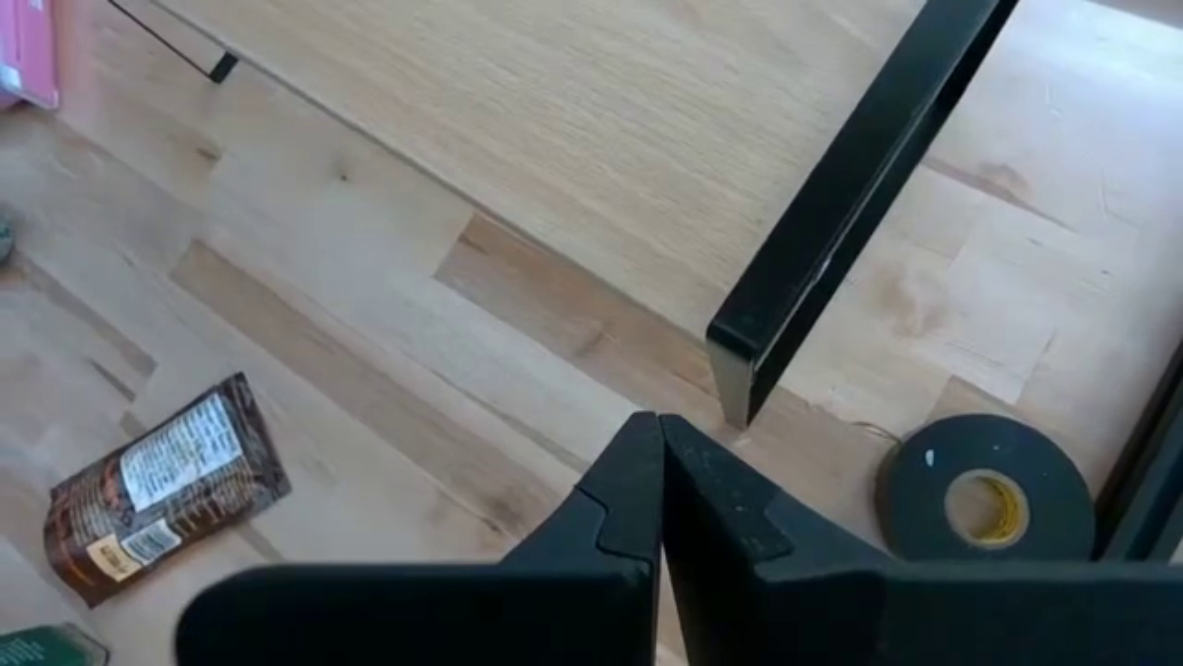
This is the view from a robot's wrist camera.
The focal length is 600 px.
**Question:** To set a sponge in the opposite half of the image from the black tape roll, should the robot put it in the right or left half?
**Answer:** Left.

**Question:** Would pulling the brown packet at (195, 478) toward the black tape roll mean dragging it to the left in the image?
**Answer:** No.

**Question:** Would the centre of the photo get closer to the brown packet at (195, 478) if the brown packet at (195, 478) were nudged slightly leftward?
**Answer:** No.

